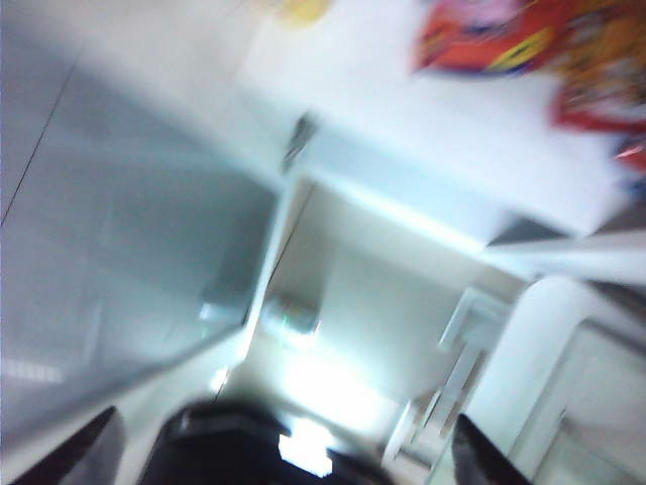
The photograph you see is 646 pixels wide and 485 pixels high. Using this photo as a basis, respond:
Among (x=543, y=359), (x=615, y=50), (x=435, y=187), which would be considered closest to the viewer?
(x=615, y=50)

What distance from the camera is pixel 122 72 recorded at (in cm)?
32.5

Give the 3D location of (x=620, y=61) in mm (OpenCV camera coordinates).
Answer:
(226, -139, 356)

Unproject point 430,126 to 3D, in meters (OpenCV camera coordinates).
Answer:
(0.100, -0.112, 0.453)

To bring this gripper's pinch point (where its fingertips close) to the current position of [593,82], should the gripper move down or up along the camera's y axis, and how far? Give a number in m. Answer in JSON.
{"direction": "up", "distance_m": 0.166}

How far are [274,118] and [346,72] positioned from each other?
19.8cm

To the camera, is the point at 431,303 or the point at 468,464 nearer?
the point at 468,464

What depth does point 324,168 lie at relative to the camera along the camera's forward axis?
0.896 metres

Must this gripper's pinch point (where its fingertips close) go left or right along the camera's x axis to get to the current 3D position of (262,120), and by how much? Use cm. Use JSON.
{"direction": "left", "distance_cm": 7.6}

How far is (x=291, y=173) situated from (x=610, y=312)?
1.773 feet

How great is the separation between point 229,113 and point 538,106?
0.316 metres

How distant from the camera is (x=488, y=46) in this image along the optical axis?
382mm

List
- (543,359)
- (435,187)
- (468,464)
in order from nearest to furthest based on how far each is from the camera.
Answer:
(468,464) < (543,359) < (435,187)

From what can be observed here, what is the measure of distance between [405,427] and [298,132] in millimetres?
610

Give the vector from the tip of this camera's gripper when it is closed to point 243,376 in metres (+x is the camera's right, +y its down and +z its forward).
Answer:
(-0.171, 0.249, 0.876)

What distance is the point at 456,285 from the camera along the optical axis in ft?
2.953

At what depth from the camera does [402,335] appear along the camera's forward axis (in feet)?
3.016

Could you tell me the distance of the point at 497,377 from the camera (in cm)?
53.8

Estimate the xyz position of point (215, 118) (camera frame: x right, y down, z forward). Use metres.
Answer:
(-0.118, -0.127, 0.480)

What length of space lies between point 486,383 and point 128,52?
49.0 cm

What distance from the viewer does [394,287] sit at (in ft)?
3.025

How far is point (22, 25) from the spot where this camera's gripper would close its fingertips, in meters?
0.262

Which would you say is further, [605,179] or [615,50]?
[605,179]

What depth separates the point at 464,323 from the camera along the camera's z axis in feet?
2.954

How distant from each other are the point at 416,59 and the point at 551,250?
0.257 meters

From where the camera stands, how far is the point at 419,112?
455 mm

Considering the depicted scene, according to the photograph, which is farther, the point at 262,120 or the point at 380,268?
the point at 380,268
